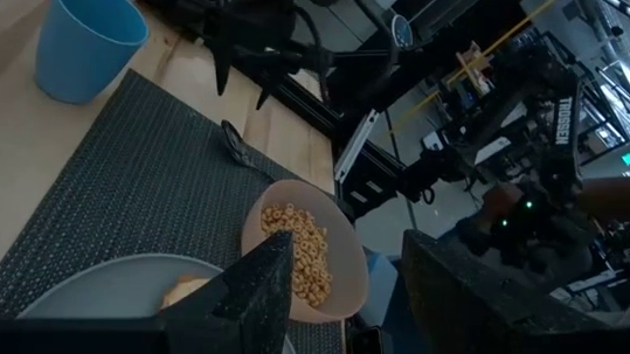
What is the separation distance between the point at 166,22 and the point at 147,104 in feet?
0.652

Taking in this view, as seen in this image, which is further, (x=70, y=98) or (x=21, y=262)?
(x=70, y=98)

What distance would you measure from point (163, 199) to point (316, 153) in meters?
0.343

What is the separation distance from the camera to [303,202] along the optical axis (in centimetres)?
49.5

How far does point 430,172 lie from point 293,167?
0.354 m

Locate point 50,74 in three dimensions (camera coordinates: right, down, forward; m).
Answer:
(-0.244, -0.095, 0.350)

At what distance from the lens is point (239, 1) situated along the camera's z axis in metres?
0.385

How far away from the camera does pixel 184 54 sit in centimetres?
57.1

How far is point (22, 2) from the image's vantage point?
40.7 cm

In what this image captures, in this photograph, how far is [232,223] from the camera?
0.448 m

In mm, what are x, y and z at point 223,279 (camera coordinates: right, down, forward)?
(-18, 20, 73)

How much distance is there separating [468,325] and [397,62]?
64.9cm

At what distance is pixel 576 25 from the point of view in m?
3.987

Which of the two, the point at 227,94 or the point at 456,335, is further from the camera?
the point at 227,94

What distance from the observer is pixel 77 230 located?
0.317 m

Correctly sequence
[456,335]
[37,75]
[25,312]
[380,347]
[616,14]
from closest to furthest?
[456,335], [25,312], [37,75], [380,347], [616,14]

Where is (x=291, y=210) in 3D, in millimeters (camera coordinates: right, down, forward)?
(-29, 43, 479)

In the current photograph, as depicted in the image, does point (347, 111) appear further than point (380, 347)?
Yes

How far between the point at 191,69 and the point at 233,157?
6.24 inches

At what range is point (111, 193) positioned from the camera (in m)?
0.358

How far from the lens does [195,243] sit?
395 millimetres

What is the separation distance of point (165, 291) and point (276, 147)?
32.2cm

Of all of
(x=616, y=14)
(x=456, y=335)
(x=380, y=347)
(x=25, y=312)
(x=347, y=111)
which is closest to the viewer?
(x=456, y=335)
